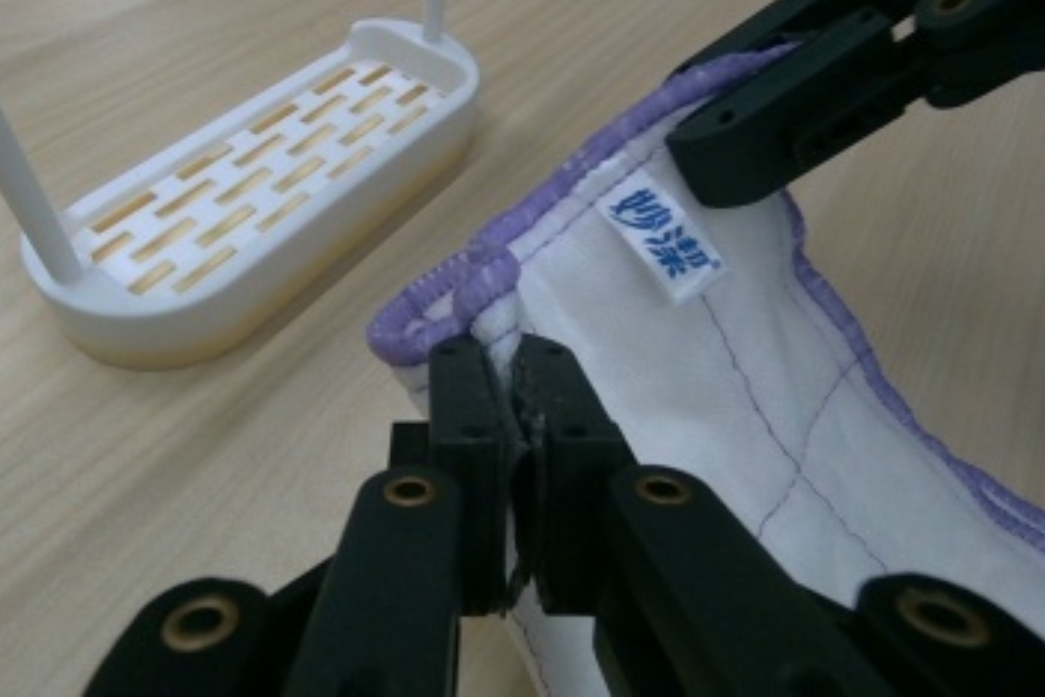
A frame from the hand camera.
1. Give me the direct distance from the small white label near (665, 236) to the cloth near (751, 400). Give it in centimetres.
3.9 cm
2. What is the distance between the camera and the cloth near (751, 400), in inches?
4.8 in
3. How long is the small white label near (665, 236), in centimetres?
2.3 cm
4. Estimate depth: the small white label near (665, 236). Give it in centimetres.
10.8 cm
